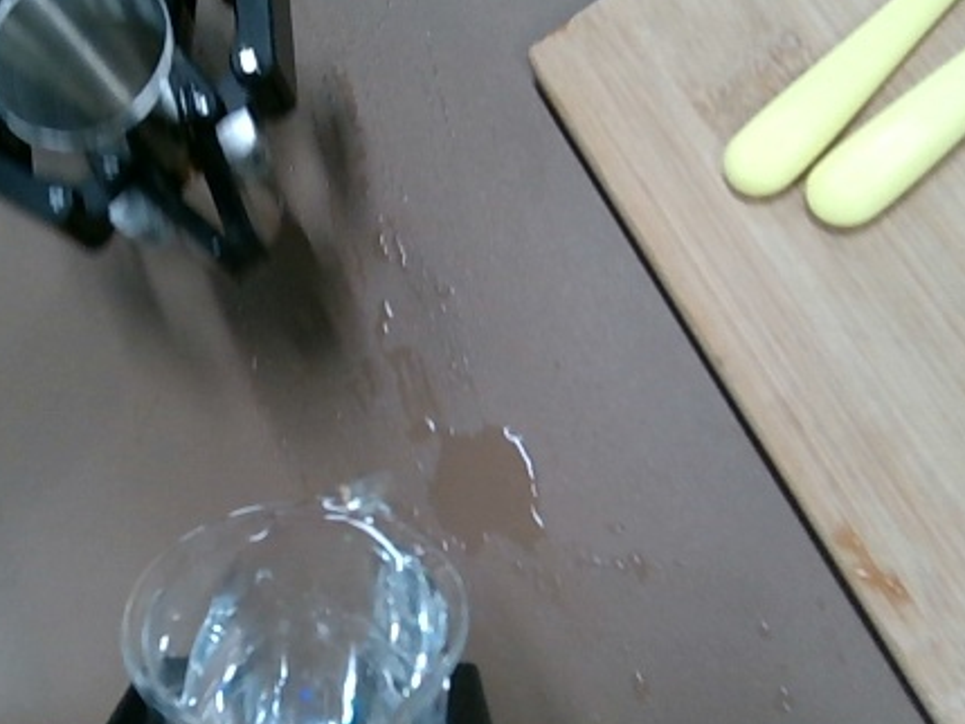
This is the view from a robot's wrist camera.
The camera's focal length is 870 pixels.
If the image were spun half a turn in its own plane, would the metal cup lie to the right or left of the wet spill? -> Right.
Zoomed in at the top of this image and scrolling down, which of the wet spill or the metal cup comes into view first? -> The metal cup.
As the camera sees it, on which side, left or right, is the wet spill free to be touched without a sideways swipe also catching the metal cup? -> Right.
